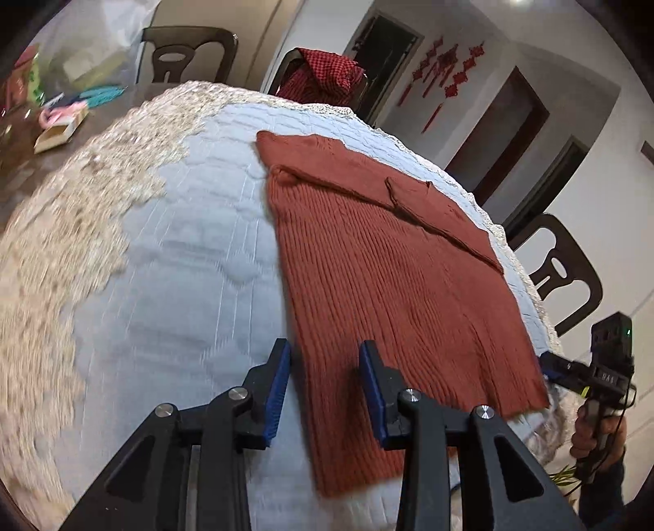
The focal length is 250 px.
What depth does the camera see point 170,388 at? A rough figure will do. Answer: Roughly 3 in
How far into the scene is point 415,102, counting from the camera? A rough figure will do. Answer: Roughly 94 in
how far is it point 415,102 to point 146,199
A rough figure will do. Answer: Roughly 133 in
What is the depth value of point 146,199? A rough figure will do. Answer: Roughly 6 in
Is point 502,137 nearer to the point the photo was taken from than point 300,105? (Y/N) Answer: N
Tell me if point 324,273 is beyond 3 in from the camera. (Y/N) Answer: Y
